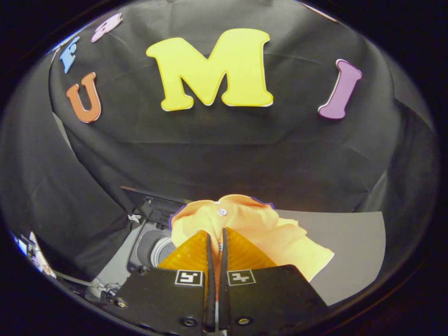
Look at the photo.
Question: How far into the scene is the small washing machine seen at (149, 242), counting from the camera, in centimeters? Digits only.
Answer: 46.7

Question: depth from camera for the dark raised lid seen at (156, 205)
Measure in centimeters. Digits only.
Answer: 37.4

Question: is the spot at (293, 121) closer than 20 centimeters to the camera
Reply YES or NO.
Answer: NO.

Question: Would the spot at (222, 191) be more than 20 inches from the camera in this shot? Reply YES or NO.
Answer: YES.

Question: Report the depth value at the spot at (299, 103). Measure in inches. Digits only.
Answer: 15.5

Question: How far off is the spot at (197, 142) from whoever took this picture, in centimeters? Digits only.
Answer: 58.0

